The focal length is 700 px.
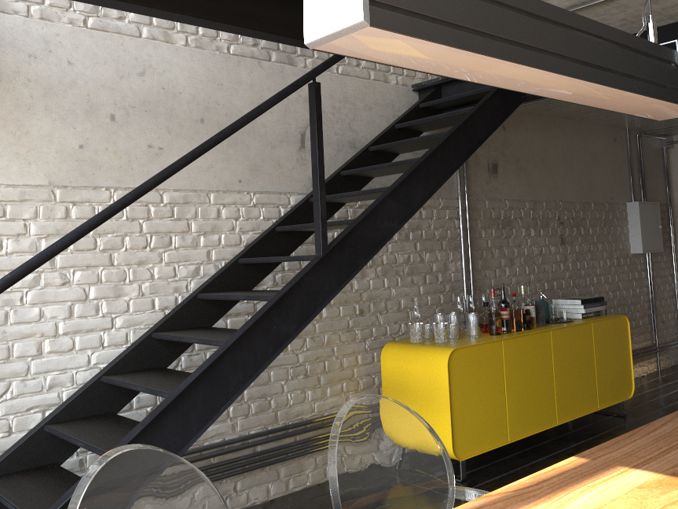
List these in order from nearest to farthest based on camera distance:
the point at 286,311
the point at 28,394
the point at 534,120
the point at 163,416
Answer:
the point at 163,416
the point at 286,311
the point at 28,394
the point at 534,120

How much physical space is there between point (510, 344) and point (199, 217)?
211 centimetres

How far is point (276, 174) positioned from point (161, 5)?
1.68 meters

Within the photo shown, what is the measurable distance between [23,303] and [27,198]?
0.47m

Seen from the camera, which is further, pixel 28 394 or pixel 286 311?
pixel 28 394

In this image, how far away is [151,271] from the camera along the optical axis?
358 cm

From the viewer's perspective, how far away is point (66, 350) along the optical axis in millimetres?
3287

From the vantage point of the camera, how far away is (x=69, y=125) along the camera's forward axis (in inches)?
130

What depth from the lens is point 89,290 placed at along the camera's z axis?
3366 millimetres

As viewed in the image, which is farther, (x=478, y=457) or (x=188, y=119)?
(x=478, y=457)

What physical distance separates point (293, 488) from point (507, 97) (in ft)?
8.56

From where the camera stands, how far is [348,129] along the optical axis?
4473mm

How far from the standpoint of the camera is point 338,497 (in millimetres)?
1799

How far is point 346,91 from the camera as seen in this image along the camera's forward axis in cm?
448

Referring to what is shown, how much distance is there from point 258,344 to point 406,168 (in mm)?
1519

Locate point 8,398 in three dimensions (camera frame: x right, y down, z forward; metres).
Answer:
(-1.44, 0.62, 3.12)

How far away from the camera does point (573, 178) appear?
6.26 m

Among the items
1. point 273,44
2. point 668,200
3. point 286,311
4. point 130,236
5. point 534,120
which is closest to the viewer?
point 286,311

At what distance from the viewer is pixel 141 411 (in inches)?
139

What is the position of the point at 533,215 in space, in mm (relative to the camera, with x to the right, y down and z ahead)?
(1644, -325, 5826)

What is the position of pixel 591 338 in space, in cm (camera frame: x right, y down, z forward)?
(184, 61, 510)

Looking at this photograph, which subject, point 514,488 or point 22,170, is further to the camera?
point 22,170

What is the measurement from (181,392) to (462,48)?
78.5 inches
